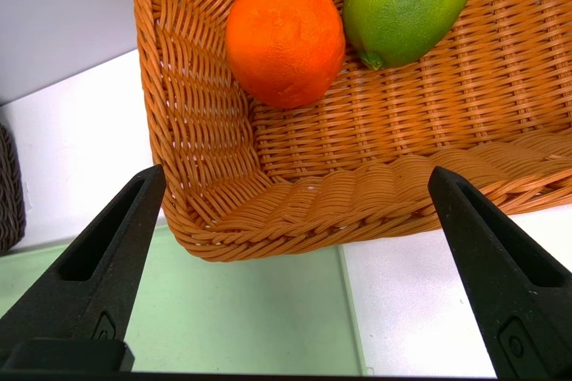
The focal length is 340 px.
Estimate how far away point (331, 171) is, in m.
0.240
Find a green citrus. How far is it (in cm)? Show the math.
Location: (401, 28)
Edges: (346, 34), (446, 34)
Apparent span = 446 - 346 = 100 px
Real span: about 5.4 cm
Distance from the camera = focal length * real span / apparent span = 340 * 5.4 / 100 = 18.4 cm
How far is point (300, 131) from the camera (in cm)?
24.8
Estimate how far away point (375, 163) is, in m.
0.228
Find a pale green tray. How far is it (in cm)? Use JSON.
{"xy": [221, 317], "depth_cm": 27.4}
